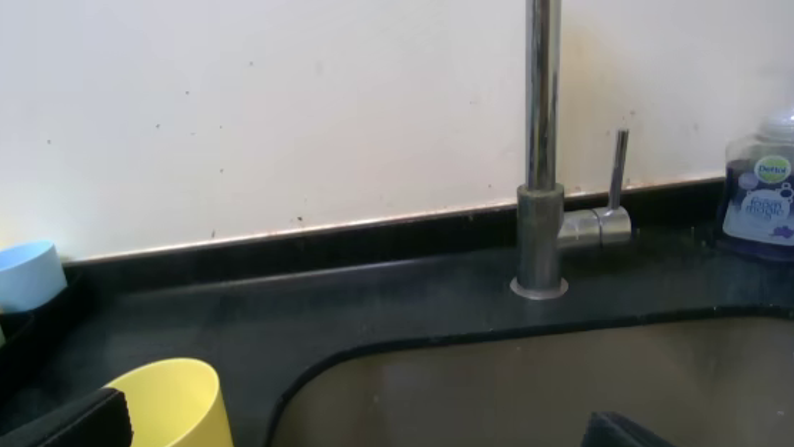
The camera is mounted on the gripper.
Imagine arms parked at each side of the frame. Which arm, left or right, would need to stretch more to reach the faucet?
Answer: left
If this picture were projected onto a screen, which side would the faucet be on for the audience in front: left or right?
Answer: right
